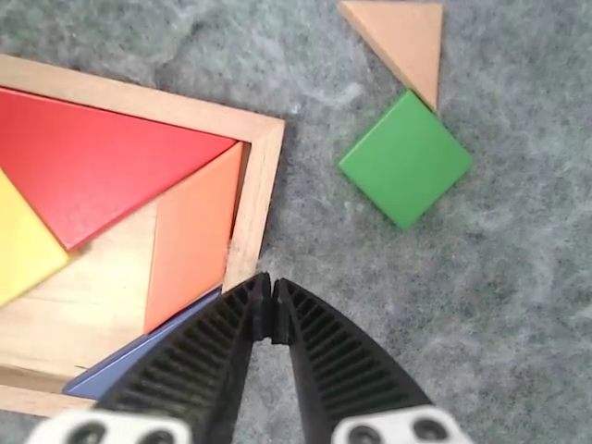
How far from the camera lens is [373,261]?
0.162 metres

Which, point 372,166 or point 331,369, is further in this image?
point 372,166

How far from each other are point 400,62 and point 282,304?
0.090 meters

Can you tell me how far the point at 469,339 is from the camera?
6.62 inches

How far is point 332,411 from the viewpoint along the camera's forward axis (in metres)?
0.081

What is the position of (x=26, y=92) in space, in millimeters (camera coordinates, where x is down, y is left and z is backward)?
(-40, 85, -136)

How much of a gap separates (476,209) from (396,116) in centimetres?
4.9

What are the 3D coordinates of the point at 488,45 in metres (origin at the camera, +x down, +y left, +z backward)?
(-0.062, -0.071, -0.153)

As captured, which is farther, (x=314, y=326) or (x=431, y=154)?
(x=431, y=154)

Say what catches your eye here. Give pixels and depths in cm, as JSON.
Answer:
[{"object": "tan triangle", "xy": [399, 39], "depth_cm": 14.2}, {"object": "green square", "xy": [405, 157], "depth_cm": 14.9}]

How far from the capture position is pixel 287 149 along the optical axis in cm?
15.4

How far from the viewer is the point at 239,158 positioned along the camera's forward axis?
0.144 meters

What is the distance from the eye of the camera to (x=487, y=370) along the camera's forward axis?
0.171m

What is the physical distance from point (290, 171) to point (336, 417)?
0.308 ft

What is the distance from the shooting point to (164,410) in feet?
0.261

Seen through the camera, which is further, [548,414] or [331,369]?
[548,414]

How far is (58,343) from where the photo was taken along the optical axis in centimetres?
15.7

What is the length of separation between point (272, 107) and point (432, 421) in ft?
0.367
